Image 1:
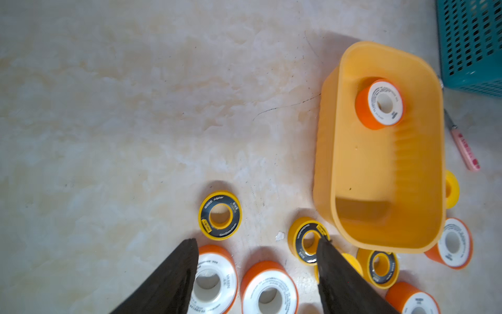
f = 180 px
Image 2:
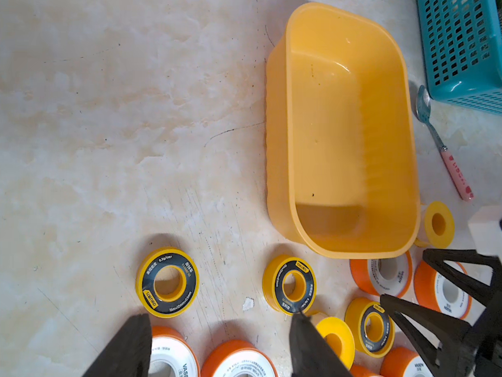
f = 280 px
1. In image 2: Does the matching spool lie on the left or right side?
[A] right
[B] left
[B]
